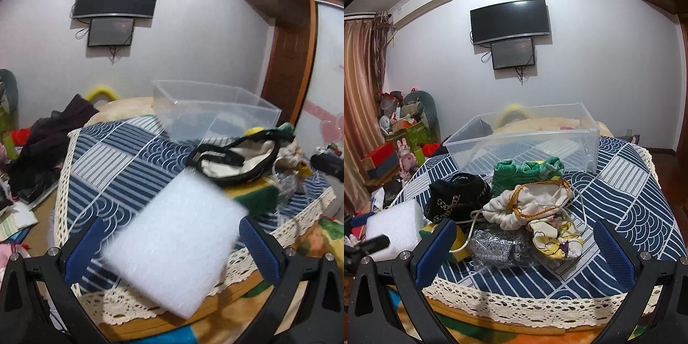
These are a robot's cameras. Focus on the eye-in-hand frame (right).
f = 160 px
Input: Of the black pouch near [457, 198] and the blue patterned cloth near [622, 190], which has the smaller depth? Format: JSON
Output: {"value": "black pouch"}
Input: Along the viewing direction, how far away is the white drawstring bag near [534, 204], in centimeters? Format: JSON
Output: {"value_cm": 13.9}
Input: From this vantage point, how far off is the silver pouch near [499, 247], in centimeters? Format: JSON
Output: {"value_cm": 14.5}
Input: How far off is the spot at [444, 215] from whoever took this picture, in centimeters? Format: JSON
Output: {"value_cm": 15.6}
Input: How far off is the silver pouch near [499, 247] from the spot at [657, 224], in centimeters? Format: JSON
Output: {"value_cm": 19.4}
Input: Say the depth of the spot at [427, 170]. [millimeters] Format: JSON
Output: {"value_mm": 363}
